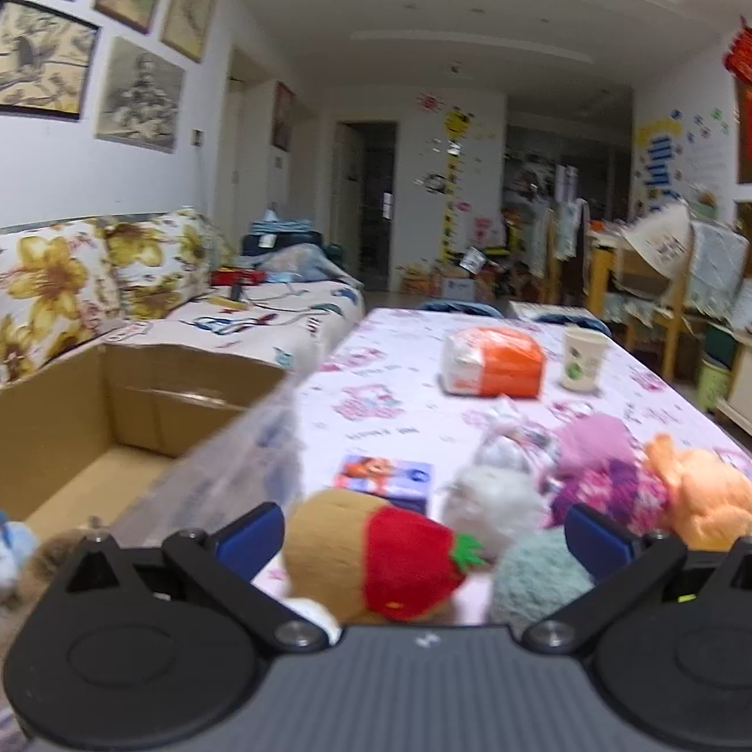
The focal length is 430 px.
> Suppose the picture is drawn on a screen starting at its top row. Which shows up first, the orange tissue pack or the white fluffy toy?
The orange tissue pack
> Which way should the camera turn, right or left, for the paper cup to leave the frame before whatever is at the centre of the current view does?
Left
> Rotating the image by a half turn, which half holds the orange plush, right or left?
Left
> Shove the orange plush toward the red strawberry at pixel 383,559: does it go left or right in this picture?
Left
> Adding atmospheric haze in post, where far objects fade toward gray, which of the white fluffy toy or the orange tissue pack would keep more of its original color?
The white fluffy toy
